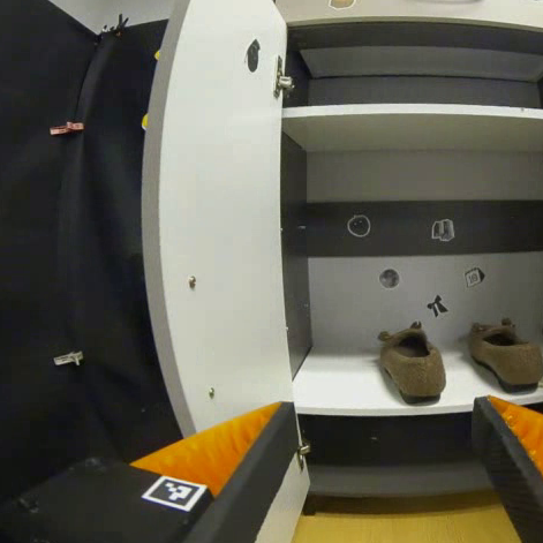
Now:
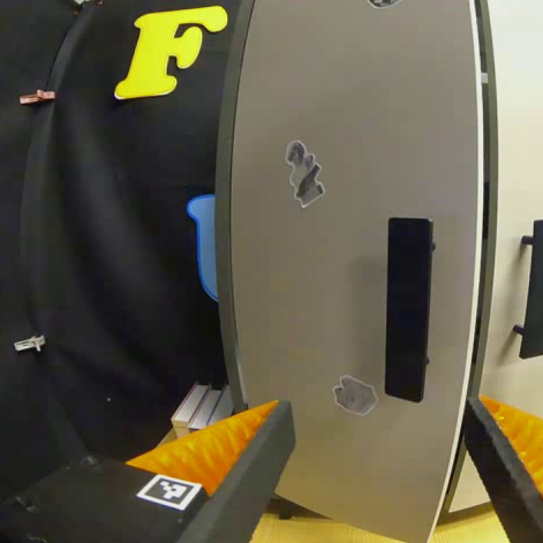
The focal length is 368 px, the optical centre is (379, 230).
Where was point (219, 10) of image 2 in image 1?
hidden
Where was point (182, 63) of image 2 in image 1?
hidden
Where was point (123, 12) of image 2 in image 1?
[141, 43]
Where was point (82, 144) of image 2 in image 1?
[112, 172]
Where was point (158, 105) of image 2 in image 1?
hidden
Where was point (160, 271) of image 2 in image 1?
hidden
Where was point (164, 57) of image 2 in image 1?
hidden
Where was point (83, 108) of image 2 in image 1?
[111, 138]
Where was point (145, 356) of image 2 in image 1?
hidden
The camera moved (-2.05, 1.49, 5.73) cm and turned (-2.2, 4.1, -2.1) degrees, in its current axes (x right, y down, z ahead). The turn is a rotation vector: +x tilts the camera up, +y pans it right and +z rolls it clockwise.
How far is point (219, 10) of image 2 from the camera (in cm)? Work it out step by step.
In image 1: hidden, so can't triangulate
Depth ≈ 82.4 cm
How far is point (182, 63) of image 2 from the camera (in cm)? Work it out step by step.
In image 1: hidden, so can't triangulate
Depth ≈ 81.7 cm
